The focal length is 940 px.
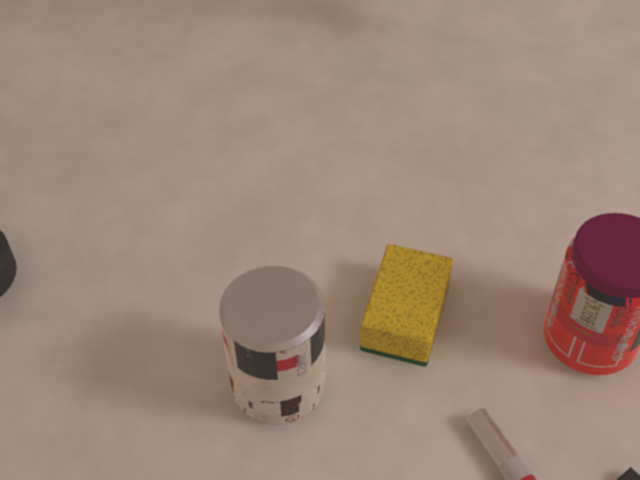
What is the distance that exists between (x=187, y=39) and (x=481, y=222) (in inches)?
15.31

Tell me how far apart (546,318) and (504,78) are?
31.4cm

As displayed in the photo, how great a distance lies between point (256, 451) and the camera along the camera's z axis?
0.704m

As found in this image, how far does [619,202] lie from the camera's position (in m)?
0.858

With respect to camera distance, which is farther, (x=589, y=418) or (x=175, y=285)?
(x=175, y=285)

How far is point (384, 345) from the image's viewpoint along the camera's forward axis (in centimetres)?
74.1

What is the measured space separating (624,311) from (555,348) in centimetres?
8.7

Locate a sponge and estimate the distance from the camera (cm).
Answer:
(405, 305), 73.9 cm

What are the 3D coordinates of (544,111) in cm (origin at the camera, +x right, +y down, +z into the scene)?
(22.4, -12.8, 93.5)

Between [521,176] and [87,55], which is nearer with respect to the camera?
[521,176]

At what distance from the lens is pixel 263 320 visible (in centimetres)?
64.6

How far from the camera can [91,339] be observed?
768mm

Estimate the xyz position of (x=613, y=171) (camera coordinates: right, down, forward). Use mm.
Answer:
(276, -64, 882)

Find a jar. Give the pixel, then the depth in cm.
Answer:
(598, 297), 66.8 cm

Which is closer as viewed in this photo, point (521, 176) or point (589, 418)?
point (589, 418)

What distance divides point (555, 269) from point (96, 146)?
447 millimetres

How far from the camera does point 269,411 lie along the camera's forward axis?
0.698m

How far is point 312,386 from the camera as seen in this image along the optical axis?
0.693 m

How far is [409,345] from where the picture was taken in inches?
28.77
